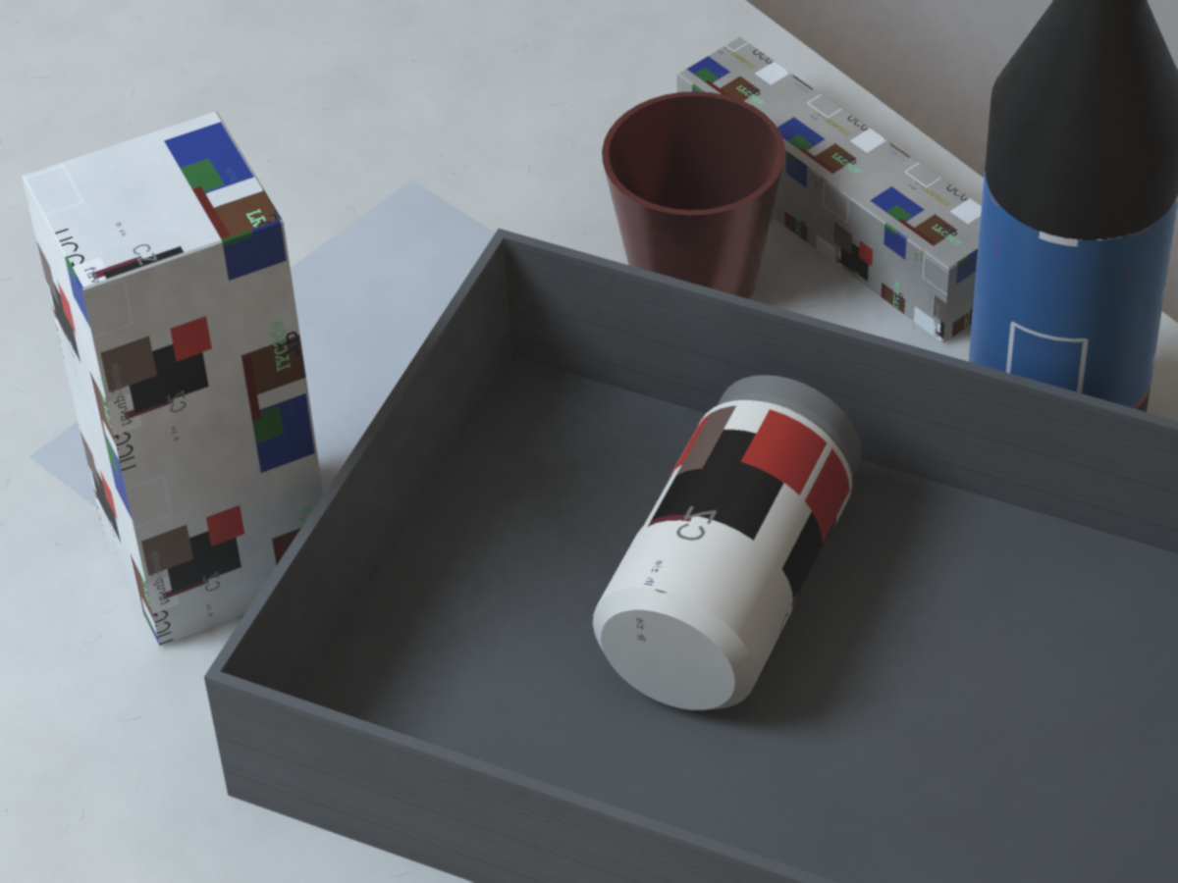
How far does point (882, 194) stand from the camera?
135.1 centimetres

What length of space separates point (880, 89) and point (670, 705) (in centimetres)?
78.4

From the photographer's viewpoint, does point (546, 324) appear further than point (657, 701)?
Yes

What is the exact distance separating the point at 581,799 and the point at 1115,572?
27.8 centimetres

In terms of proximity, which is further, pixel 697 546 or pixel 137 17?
pixel 137 17

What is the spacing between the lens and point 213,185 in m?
1.134

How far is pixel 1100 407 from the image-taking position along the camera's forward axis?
48.09 inches

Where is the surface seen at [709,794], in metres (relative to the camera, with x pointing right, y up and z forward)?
(0.046, -0.136, 1.189)

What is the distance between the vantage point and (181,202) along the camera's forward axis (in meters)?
1.128

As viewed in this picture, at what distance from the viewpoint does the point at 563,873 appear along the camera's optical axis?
113.7 centimetres

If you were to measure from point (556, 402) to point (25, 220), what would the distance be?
0.278 m

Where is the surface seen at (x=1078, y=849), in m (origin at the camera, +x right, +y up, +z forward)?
(0.185, -0.155, 1.166)

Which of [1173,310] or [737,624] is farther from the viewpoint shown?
[1173,310]

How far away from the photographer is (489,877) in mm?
1161

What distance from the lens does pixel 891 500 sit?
1287 mm

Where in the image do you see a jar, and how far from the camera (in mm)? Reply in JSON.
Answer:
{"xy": [729, 545], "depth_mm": 1187}

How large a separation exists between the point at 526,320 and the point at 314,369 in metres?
0.099

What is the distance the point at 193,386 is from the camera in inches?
45.58
